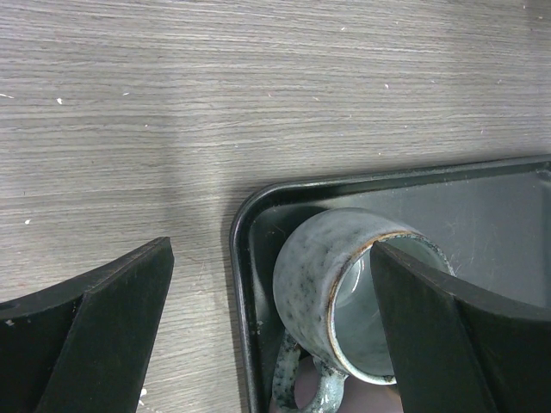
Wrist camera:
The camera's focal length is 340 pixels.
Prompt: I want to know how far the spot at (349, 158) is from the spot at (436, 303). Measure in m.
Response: Around 0.177 metres.

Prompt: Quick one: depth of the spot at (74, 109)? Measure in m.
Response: Around 0.197 metres.

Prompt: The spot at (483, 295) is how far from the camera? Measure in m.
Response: Around 0.086 metres.

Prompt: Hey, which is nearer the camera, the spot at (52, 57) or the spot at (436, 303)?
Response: The spot at (436, 303).

